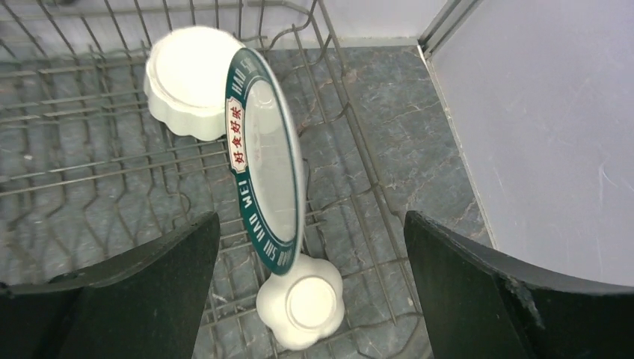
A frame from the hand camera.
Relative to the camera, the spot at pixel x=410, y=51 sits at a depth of 21 in.
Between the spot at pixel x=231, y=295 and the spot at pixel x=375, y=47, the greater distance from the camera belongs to the spot at pixel x=375, y=47.
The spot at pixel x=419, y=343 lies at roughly 15 in from the camera.
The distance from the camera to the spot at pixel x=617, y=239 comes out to 14 in.
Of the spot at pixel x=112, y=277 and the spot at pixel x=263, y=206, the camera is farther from the spot at pixel x=263, y=206.
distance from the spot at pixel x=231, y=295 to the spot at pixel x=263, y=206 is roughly 4 in
